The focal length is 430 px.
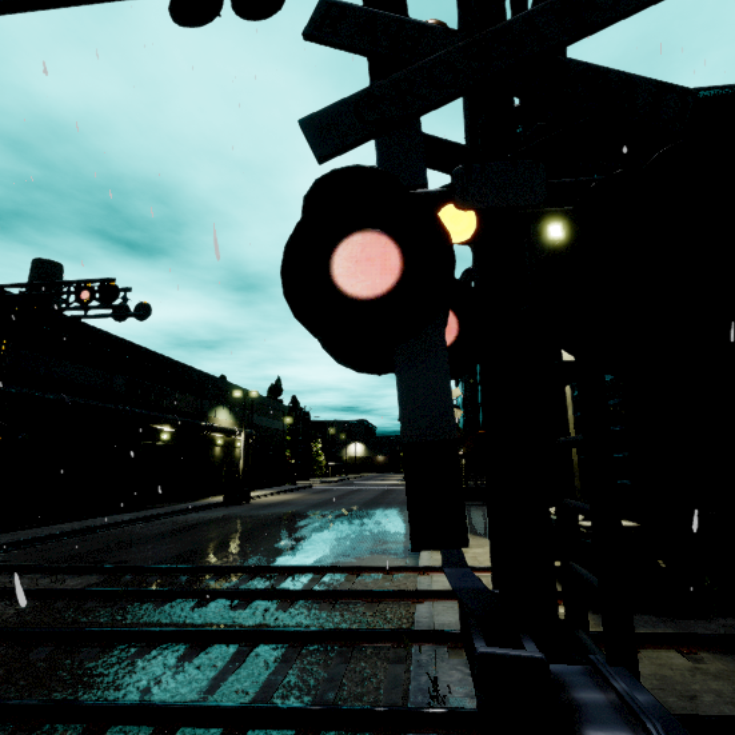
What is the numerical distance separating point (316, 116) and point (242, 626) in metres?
8.21

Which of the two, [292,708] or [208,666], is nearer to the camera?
[292,708]

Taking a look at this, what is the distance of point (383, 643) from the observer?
20.3ft

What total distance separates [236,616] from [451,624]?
4.05 meters

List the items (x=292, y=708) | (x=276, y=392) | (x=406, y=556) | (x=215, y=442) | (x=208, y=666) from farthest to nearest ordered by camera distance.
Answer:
1. (x=276, y=392)
2. (x=215, y=442)
3. (x=406, y=556)
4. (x=208, y=666)
5. (x=292, y=708)

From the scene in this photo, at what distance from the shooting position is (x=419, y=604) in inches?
310

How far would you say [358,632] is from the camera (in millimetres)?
6312

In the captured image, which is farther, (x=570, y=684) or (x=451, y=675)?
(x=451, y=675)

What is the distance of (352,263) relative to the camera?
6.05 ft

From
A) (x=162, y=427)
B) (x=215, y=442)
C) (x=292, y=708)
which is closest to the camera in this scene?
(x=292, y=708)

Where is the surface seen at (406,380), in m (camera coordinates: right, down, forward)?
(0.18, 0.06, 1.95)

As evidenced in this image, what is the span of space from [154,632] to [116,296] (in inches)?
414

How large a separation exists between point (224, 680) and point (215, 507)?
27.7 meters

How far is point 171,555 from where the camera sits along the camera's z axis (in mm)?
14529

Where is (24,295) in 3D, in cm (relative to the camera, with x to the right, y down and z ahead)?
(-1200, -251, 1563)

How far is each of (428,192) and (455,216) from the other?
0.18m

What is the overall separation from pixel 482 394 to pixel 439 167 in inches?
65.3

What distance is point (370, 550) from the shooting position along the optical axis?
14.6m

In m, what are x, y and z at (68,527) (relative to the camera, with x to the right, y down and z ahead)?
(-13.79, 7.43, 20.20)

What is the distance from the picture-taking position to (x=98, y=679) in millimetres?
5675

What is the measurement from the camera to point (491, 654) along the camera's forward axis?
1367mm

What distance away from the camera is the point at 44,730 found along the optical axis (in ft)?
15.0

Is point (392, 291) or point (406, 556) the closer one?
point (392, 291)
